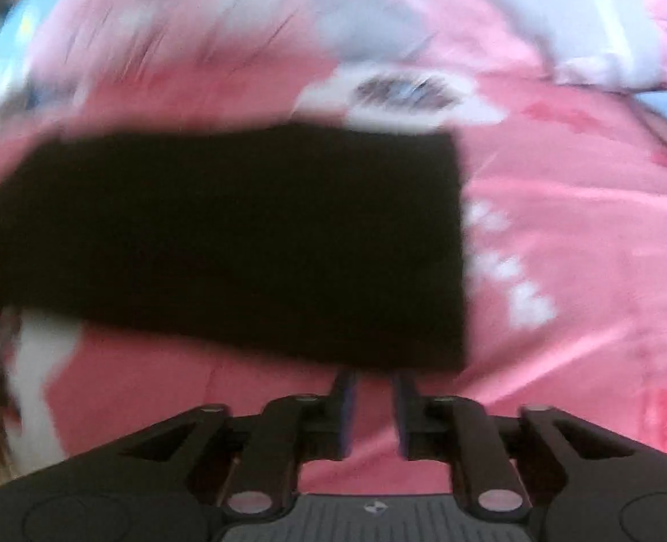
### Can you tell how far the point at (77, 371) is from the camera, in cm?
approx. 19.3 cm

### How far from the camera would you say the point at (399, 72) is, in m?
approx. 0.545 m

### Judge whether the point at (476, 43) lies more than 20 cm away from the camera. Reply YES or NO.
YES

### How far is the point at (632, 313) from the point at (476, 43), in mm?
approx. 474 mm

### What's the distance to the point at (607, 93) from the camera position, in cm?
approx. 53.8 cm

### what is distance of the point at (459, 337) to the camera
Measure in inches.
approx. 7.9 in

